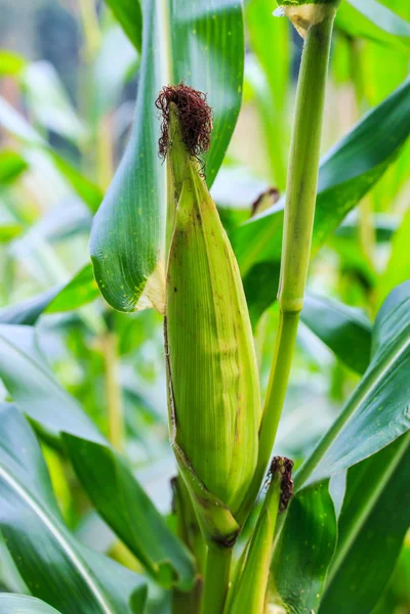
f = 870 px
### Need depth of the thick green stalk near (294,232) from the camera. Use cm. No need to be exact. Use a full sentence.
Looking through the camera, the thick green stalk near (294,232) is about 49 cm away.

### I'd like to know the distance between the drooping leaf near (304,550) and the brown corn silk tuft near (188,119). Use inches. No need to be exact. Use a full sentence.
Taking depth into account, the drooping leaf near (304,550) and the brown corn silk tuft near (188,119) are 10 in apart.

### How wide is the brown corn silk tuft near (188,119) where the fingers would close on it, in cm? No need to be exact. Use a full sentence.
The real-world width of the brown corn silk tuft near (188,119) is close to 3 cm.

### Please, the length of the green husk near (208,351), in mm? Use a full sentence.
End to end, the green husk near (208,351) spans about 251 mm.

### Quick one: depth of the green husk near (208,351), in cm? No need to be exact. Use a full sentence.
The distance between the lens and the green husk near (208,351) is 49 cm.

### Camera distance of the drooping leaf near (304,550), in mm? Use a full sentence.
From where the picture was taken, the drooping leaf near (304,550) is about 528 mm away.

